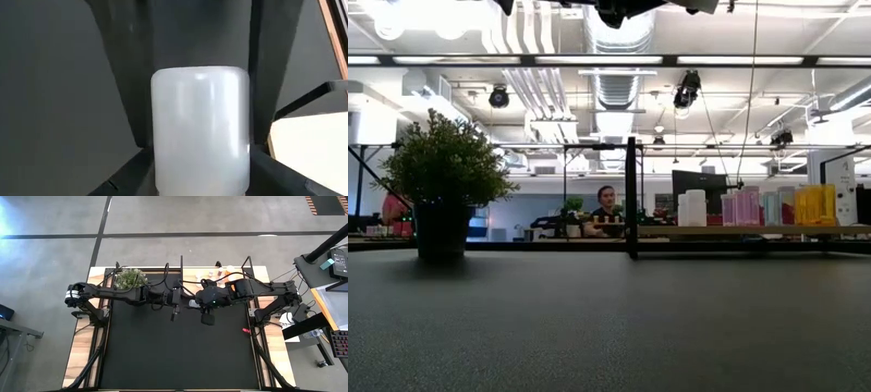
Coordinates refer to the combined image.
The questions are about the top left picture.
Measured in 3D, the distance from the point at (x=339, y=110) to the white bottle at (x=200, y=162) is 0.456m.
The distance between the lens and the white bottle at (x=200, y=162) is 0.078m.
Relative to the camera, the point at (x=160, y=86) sits at a depth of 0.085m.
The estimated depth of the point at (x=286, y=22) from the camera is 0.081m.
Comparing the point at (x=107, y=141) and the point at (x=339, y=110), the more distant object is the point at (x=339, y=110).
Relative to the camera, the point at (x=305, y=159) sits at a depth of 0.363m.
